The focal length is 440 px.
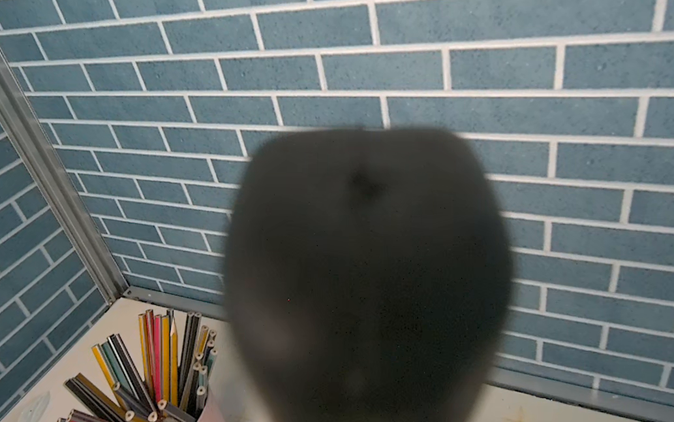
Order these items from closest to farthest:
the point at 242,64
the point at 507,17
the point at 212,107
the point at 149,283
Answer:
the point at 507,17
the point at 242,64
the point at 212,107
the point at 149,283

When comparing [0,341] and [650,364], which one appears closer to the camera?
[650,364]

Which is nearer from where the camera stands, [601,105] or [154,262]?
[601,105]

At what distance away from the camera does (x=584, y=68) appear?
336mm

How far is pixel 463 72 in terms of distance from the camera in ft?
1.236

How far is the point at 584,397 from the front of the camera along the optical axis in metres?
0.524

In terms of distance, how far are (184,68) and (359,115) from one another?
21.7 centimetres

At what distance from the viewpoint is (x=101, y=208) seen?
0.750m

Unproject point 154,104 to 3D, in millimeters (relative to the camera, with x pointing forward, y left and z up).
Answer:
(559, 230, 128)

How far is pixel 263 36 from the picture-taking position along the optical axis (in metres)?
0.437

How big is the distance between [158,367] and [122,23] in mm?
360

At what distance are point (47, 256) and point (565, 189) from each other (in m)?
0.770

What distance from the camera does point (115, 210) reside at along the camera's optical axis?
2.414ft

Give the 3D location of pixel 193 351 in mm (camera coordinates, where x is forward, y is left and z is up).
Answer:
(481, 147, -133)

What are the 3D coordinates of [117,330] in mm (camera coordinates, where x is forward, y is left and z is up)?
(748, 351, -175)

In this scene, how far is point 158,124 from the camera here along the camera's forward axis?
0.578 metres

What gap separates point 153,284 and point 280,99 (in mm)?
495

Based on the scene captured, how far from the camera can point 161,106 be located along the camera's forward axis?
55.6cm

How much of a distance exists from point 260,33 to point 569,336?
0.458m

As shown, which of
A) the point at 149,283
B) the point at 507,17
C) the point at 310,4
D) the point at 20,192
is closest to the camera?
the point at 507,17

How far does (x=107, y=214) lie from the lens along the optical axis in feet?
2.465

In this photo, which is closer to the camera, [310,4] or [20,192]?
[310,4]

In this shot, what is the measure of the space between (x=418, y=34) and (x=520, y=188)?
170 millimetres
